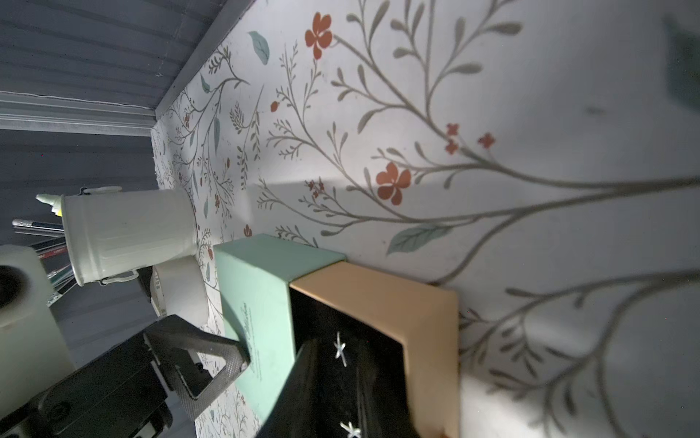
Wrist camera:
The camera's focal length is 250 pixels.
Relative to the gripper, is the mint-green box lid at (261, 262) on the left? Yes
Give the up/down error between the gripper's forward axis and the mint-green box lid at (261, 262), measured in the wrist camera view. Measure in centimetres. In the wrist camera image, the vertical offset of the mint-green box lid at (261, 262) from the gripper's pointing line is 1.2 cm up.
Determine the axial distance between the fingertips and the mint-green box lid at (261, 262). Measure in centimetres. Along where the gripper points, the separation between its tips and the mint-green box lid at (261, 262) is 3.9 cm.
